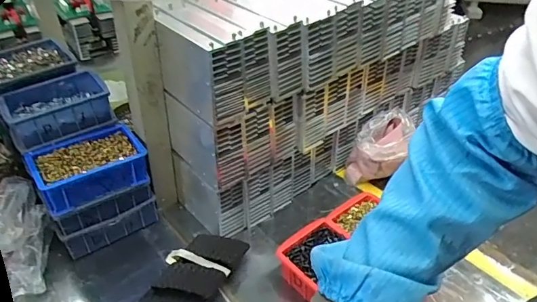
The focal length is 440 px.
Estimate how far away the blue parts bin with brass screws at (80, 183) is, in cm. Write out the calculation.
Edges: (36, 188), (143, 145)
Physical size ≈ 16.6 cm
Apparent size = √((143 - 36)² + (188 - 145)²) = 115 px
Distance from the camera = focal length × physical size / apparent size = 440 × 16.6 / 115 = 63.5 cm
